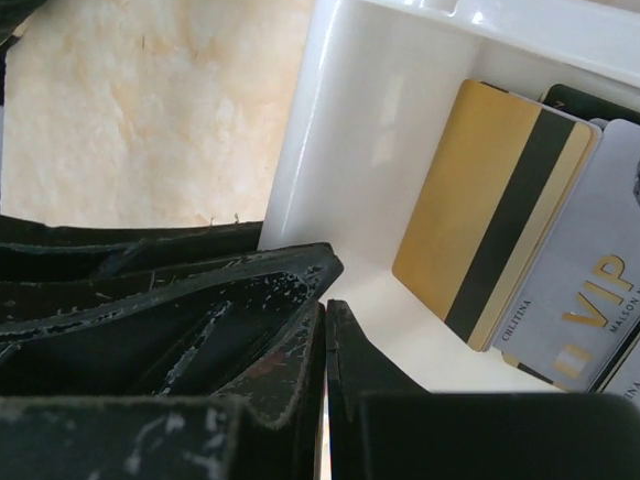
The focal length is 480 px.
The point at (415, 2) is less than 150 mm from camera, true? Yes.
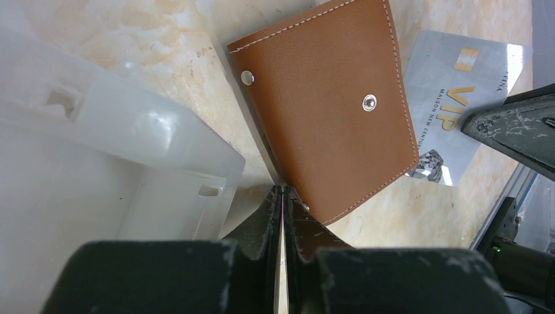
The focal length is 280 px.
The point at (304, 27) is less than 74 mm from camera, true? No.
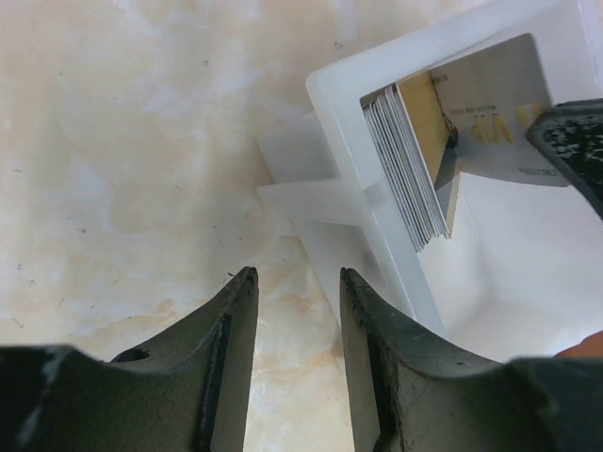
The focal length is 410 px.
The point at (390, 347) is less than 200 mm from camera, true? Yes.
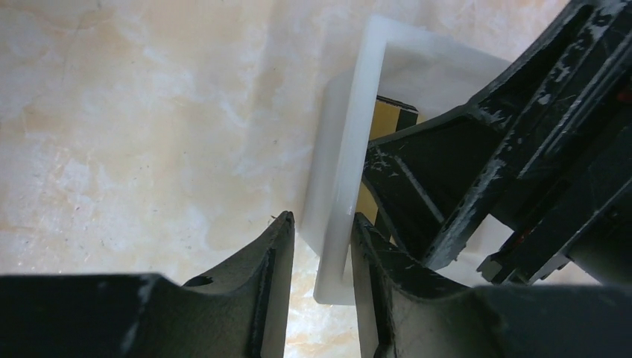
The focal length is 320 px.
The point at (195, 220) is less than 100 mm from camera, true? No.
